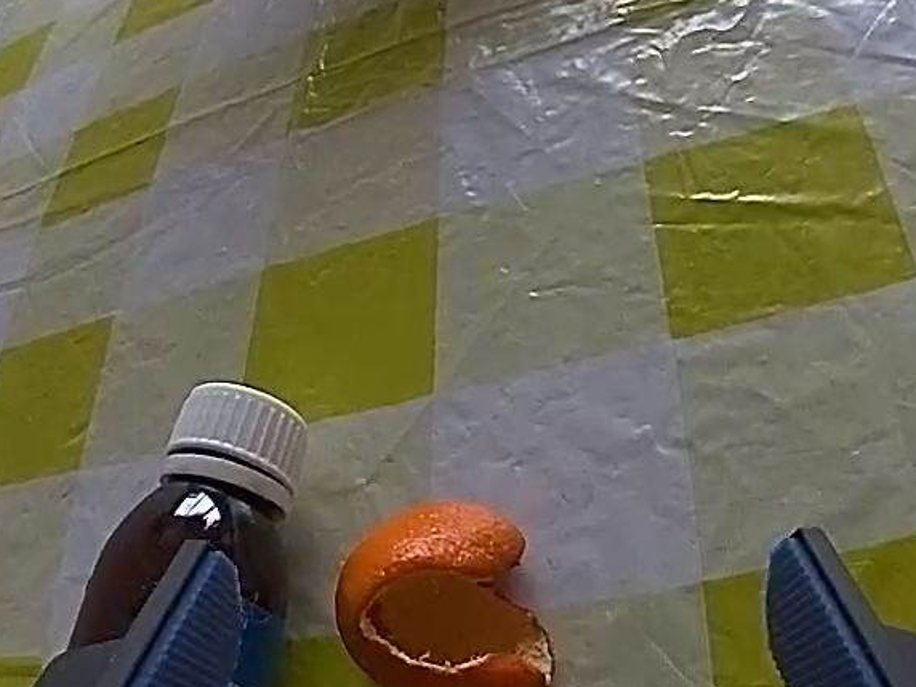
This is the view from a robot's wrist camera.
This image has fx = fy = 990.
(1) What's the grasp width for the white cap in cm? No need to be exact. Answer in a sentence.
Solution: That'd be about 3 cm.
